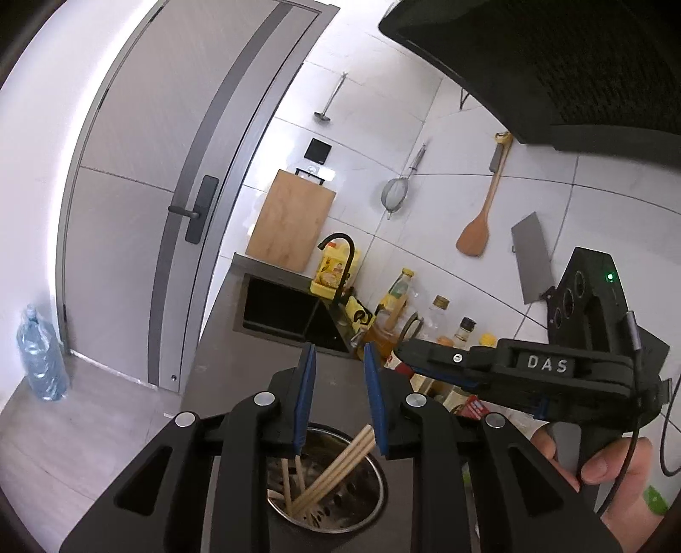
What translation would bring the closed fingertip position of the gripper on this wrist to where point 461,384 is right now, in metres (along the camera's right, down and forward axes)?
(0.085, 0.036, 0.033)

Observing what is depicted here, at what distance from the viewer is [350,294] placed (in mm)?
1089

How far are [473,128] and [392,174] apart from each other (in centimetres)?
44.6

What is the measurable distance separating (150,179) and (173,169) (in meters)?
0.117

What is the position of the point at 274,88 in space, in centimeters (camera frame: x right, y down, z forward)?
(-27.2, -79.3, 81.8)

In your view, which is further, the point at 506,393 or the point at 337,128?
the point at 337,128

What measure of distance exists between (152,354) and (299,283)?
2.907 ft

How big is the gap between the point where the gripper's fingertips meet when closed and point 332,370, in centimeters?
50.3

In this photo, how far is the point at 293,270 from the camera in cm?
108.7

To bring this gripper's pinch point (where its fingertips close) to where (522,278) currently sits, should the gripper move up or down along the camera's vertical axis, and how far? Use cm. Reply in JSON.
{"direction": "up", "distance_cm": 4.7}

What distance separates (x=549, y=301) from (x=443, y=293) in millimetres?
318

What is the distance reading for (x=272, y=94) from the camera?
826 mm

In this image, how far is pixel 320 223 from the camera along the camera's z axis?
1051mm

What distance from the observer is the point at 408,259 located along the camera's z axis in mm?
864

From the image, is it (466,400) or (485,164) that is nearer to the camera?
(466,400)

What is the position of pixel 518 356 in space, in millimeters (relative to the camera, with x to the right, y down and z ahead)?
(87, 35, 106)

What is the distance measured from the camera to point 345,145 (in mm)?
973

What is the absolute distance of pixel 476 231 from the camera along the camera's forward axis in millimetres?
597

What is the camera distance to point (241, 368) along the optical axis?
0.468 meters

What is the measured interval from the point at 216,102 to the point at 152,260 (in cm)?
72.4

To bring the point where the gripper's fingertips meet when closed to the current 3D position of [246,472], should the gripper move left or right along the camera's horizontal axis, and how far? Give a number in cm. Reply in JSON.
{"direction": "left", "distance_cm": 2.2}

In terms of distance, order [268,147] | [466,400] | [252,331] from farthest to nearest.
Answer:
[268,147] → [252,331] → [466,400]

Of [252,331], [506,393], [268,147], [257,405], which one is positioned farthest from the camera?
[268,147]

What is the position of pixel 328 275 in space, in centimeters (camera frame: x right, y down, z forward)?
(-5.6, -3.9, 108.1)

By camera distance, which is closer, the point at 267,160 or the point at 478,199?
the point at 478,199

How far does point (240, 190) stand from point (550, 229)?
1.022 m

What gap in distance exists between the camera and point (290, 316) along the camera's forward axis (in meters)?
1.069
